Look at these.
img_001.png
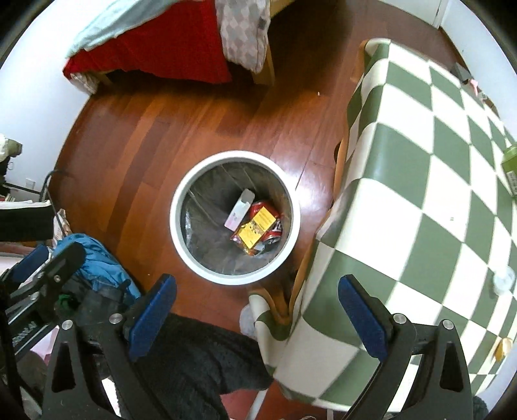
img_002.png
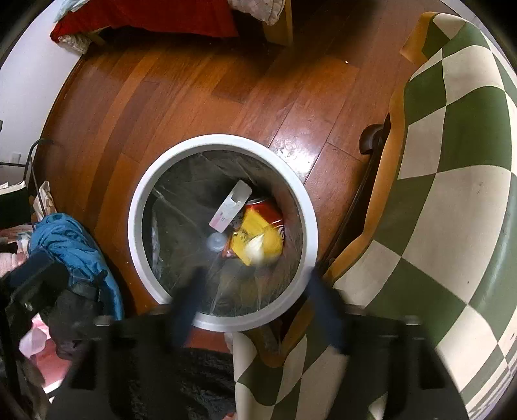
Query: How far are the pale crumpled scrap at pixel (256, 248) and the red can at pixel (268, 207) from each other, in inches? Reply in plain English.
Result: Looks like 3.3 inches.
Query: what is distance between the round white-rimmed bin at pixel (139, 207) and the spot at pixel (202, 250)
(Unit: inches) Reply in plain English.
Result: My estimate is 6.8 inches.
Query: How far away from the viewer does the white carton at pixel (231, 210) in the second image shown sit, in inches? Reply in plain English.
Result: 15.1 inches, roughly.
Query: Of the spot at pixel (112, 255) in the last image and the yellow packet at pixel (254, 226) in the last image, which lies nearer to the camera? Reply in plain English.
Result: The yellow packet at pixel (254, 226) in the last image is closer.
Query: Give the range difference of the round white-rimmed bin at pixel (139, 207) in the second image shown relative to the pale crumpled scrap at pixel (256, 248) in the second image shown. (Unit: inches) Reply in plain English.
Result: Just about -5.2 inches.
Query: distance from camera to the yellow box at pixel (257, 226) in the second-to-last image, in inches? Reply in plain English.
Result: 19.9 inches or so.
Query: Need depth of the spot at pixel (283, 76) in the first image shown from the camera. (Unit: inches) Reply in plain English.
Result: Depth: 27.5 inches.
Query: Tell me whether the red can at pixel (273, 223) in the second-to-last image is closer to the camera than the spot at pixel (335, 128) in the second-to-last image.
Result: yes
